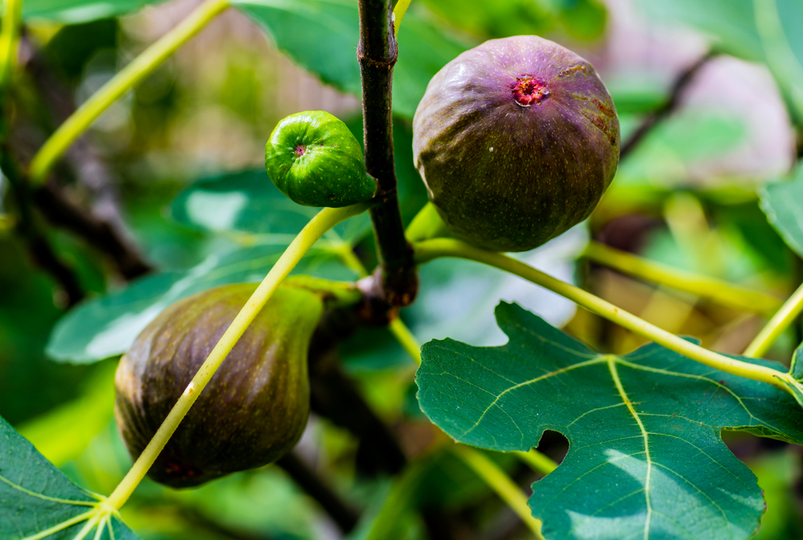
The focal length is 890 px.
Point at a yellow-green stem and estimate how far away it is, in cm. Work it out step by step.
Position in the image: (600, 309)
Edge pixels: (413, 245), (789, 389)
Span in pixels = sqrt((789 - 413)^2 + (389 - 245)^2) = 403 px
Physical span ≈ 9.3 cm
Depth = focal length * physical span / span in pixels = 890 * 9.3 / 403 = 20.5 cm
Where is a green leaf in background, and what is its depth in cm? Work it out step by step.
Position in the image: (161, 290)
Edge pixels: (48, 343), (328, 249)
Span in pixels = sqrt((328 - 48)^2 + (343 - 249)^2) = 295 px
Physical span ≈ 9.3 cm
Depth = focal length * physical span / span in pixels = 890 * 9.3 / 295 = 28.1 cm
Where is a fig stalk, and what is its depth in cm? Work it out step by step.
Position in the image: (229, 343)
Edge pixels: (111, 505), (364, 204)
Span in pixels = sqrt((364 - 111)^2 + (505 - 204)^2) = 393 px
Physical span ≈ 8.2 cm
Depth = focal length * physical span / span in pixels = 890 * 8.2 / 393 = 18.6 cm
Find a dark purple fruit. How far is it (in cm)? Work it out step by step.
Position in the image: (515, 143)
Edge pixels: (478, 245), (552, 43)
Span in pixels = sqrt((552 - 478)^2 + (245 - 43)^2) = 215 px
Physical span ≈ 4.6 cm
Depth = focal length * physical span / span in pixels = 890 * 4.6 / 215 = 19.0 cm
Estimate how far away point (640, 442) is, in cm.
19.4
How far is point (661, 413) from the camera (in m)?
0.204
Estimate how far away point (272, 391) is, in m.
0.207
